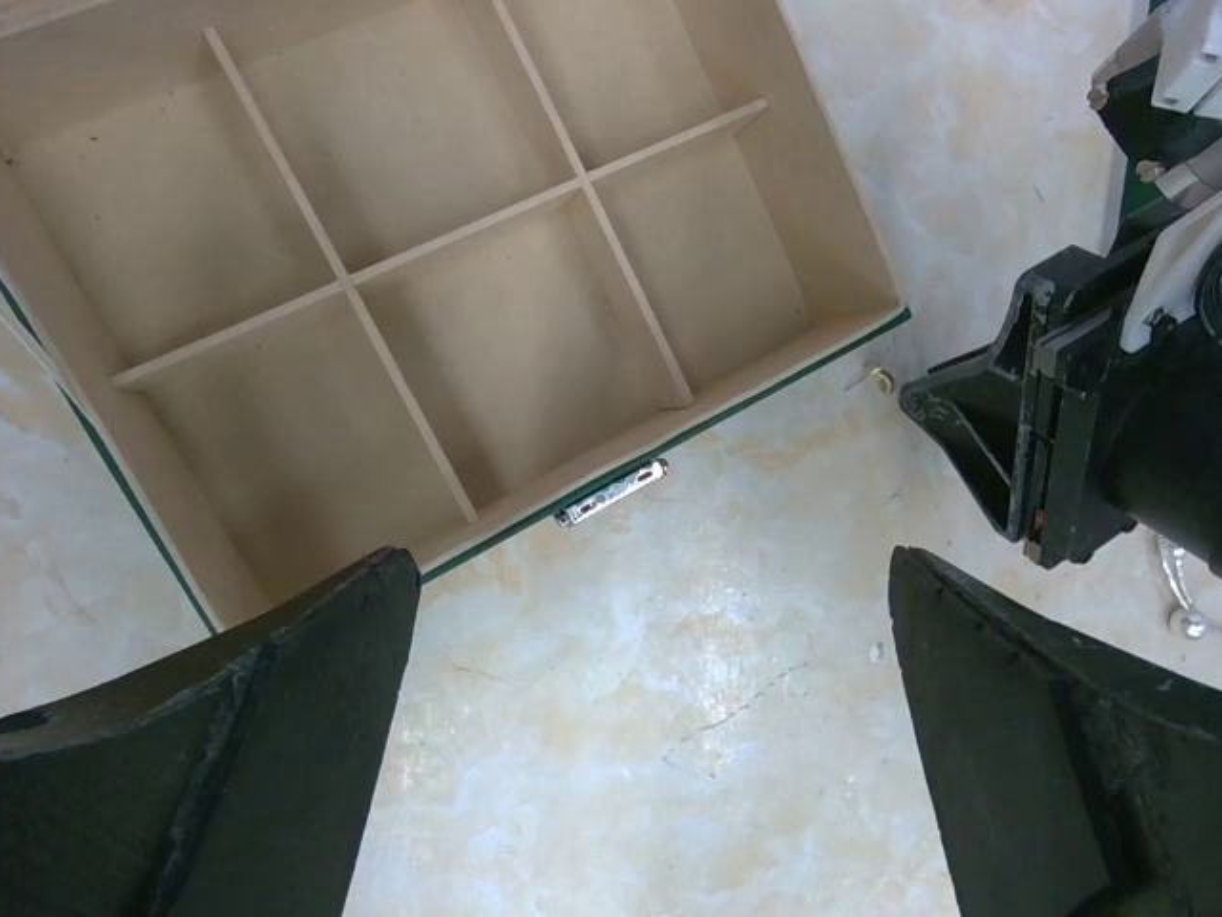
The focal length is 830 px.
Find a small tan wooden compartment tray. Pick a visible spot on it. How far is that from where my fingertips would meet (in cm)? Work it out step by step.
Where the fingertips would meet: pixel (649, 566), depth ≈ 14.9 cm
Small tan wooden compartment tray: pixel (424, 335), depth ≈ 27.8 cm
Ahead = object depth - fingertip depth = 27.8 - 14.9 = 12.9 cm
Right of the fingertips ≈ -7.6 cm
Down from the fingertips ≈ -6.1 cm
Straight-line distance = √(ahead² + right² + down²) = √(12.9² + (-7.6)² + (-6.1)²) = 16.2 cm
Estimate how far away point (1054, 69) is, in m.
0.351
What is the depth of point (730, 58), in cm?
28.3
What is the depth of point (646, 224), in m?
0.301
